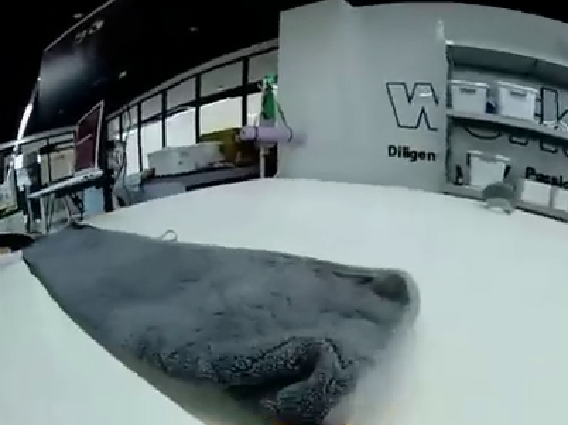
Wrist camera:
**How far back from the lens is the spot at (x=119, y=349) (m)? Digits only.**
0.161

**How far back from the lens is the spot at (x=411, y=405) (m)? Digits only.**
0.113

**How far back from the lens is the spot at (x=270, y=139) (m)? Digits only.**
2.558

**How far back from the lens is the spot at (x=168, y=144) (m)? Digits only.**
5.010

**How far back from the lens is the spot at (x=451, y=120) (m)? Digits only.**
2.250

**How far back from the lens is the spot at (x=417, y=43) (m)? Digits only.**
2.296

